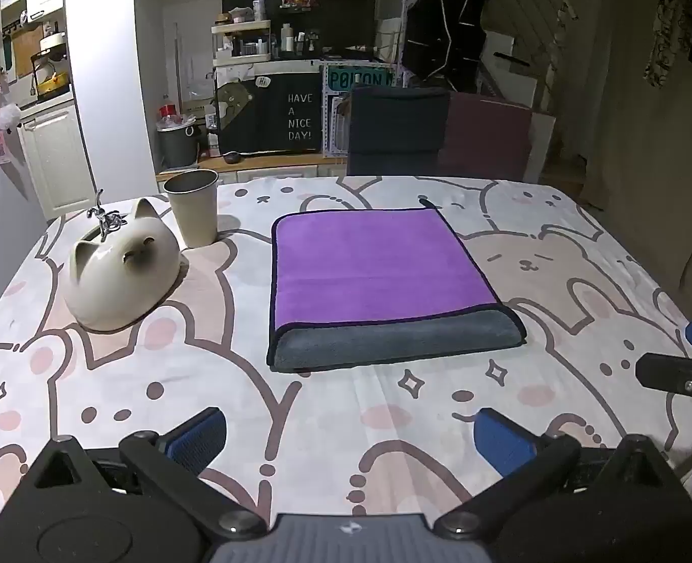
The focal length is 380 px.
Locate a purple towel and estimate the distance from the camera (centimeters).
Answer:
[376,268], 51.5 centimeters

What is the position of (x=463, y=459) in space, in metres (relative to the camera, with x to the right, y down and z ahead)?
(0.108, 0.160, 0.305)

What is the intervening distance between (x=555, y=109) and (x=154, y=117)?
8.881ft

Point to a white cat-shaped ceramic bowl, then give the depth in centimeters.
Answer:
(124, 273), 38.9 centimeters

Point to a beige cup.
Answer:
[195, 207]

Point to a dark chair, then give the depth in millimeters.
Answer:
[396, 132], 1302 millimeters

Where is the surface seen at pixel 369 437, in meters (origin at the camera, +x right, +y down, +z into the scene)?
(0.021, 0.141, 0.321)

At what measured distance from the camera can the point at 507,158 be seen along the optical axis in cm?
212.2

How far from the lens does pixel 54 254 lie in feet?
1.763

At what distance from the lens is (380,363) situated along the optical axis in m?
0.391

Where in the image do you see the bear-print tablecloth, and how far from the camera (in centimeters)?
(301, 400), 35.1 centimeters

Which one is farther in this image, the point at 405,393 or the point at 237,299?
the point at 237,299

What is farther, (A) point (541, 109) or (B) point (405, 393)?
(A) point (541, 109)

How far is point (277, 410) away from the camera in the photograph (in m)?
0.340

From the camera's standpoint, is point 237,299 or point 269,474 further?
point 237,299

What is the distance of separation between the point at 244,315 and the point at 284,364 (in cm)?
10.0

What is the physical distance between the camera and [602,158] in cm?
246.4

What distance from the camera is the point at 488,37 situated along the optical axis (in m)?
1.761

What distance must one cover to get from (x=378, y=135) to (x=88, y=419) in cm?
125.3

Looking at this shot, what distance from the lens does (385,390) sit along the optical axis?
0.364m

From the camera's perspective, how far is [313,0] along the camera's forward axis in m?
1.661

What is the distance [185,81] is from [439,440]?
8.516 ft
